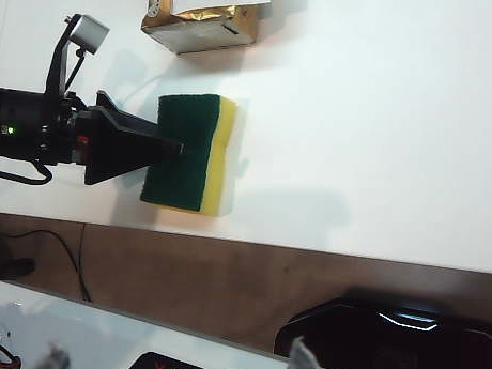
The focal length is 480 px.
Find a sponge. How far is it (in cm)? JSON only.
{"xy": [186, 183], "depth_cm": 41.8}
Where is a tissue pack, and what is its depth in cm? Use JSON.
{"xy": [219, 26], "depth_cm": 41.6}
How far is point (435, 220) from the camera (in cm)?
32.4
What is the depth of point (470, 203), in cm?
31.5
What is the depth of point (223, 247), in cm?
132.8
